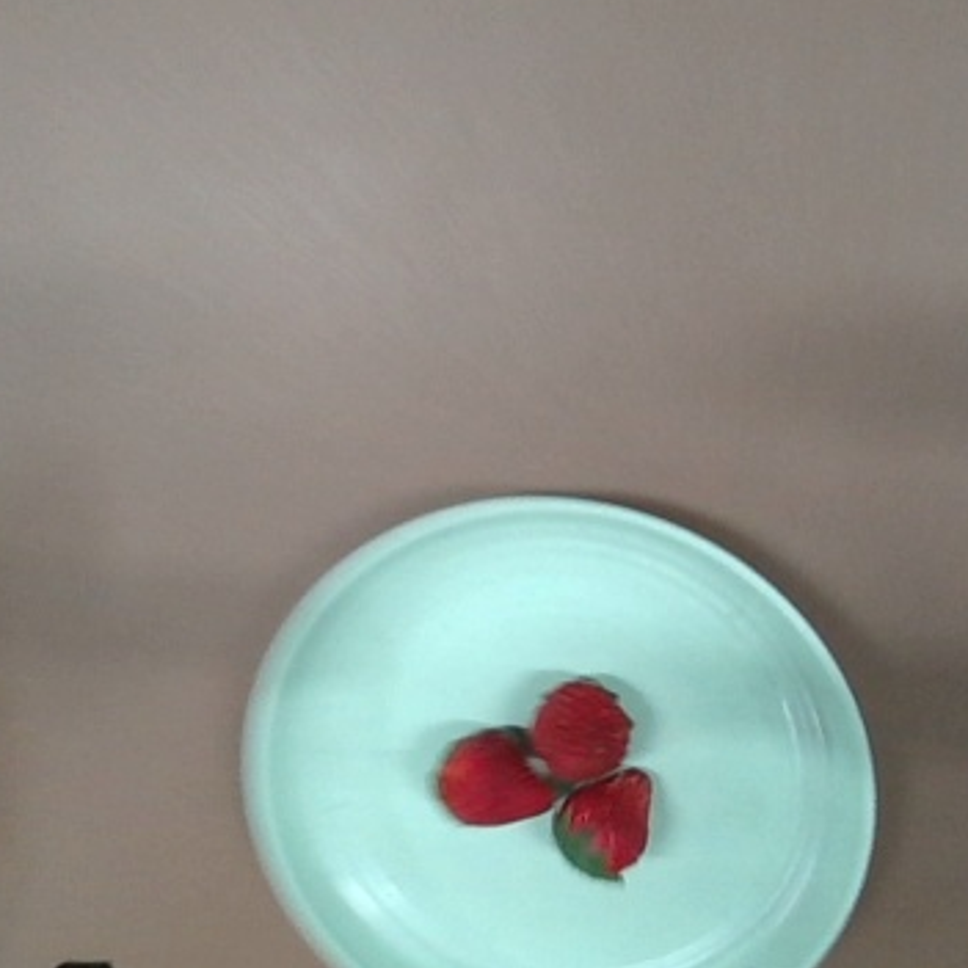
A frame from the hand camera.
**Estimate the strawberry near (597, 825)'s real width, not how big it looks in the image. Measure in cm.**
3 cm

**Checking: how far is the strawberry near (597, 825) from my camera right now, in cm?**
34 cm

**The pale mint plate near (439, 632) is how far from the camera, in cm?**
35 cm

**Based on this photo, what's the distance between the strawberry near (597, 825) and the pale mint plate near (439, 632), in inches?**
3 in

